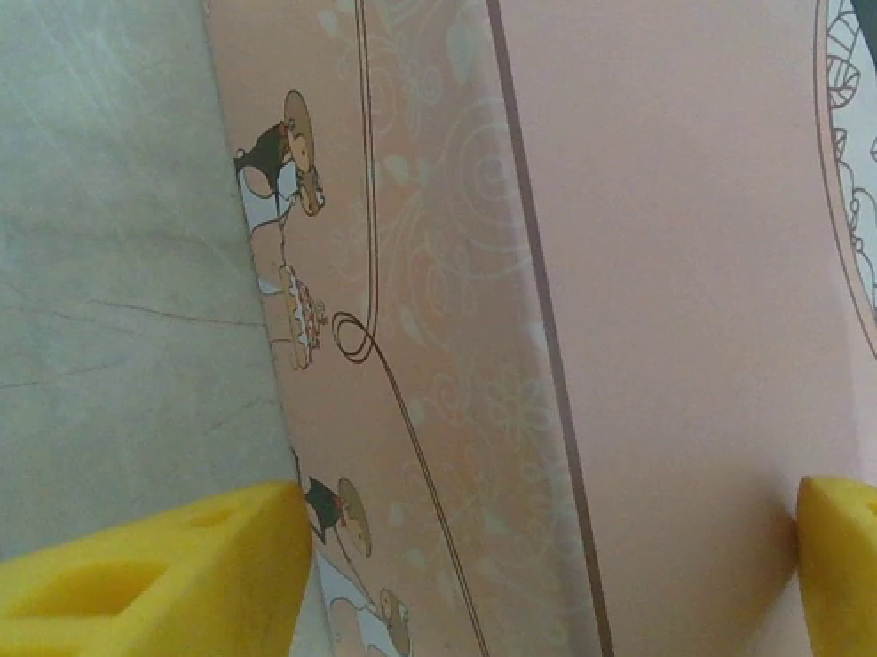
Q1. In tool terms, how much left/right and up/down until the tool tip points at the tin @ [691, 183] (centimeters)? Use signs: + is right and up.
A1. [1.7, 4.4]

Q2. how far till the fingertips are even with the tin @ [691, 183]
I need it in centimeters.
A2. 1.1

